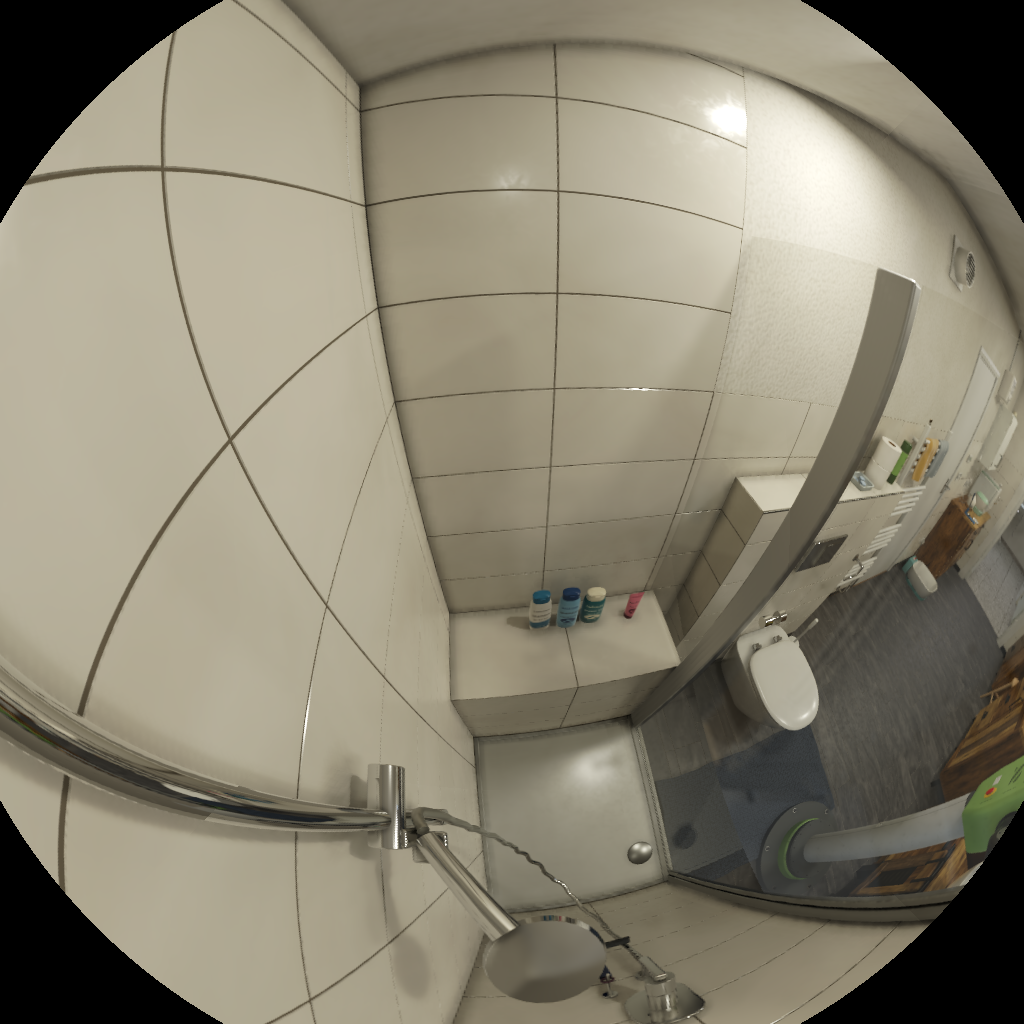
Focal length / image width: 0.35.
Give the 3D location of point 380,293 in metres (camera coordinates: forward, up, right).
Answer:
(0.523, 0.393, -0.237)

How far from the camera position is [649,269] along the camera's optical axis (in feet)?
1.739

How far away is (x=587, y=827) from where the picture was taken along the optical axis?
105.1cm

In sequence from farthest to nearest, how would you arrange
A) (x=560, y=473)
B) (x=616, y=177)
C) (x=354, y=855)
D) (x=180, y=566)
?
(x=560, y=473) → (x=616, y=177) → (x=354, y=855) → (x=180, y=566)

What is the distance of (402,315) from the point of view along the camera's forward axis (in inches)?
22.01

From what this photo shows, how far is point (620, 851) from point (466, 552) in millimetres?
1433

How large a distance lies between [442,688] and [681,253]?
1.185m

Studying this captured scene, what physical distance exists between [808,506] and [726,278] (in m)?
0.489

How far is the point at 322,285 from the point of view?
0.314 m

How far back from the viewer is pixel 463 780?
937 mm

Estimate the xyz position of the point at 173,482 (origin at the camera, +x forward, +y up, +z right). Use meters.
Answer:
(0.133, 0.017, -0.190)

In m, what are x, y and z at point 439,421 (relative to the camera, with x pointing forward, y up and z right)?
(0.721, 0.191, -0.153)

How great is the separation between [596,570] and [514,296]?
861 millimetres

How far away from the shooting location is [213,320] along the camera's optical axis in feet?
0.500

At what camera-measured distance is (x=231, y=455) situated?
190mm

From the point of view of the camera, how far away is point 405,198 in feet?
1.348

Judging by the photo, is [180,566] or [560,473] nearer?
[180,566]

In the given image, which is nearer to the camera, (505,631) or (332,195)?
(332,195)

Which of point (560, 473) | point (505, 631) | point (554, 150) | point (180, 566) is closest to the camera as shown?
point (180, 566)

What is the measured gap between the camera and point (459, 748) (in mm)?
985

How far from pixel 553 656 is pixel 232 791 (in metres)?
1.095

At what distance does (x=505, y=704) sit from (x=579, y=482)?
0.751 metres

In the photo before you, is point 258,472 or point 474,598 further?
point 474,598
